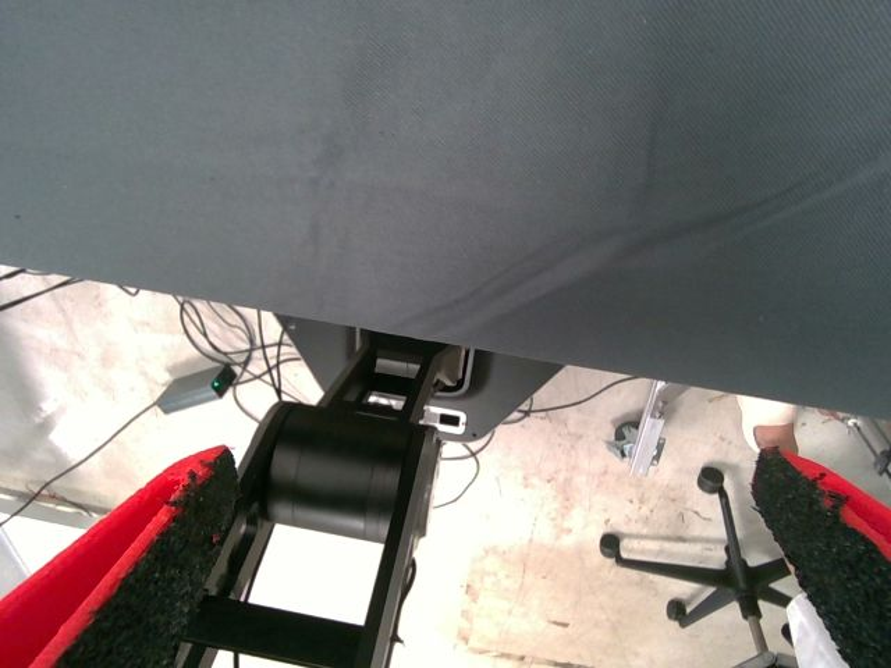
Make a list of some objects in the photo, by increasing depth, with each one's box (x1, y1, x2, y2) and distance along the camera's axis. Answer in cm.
1. gray power adapter: [157, 365, 235, 413]; 148.0 cm
2. black office chair base: [599, 466, 791, 628]; 152.2 cm

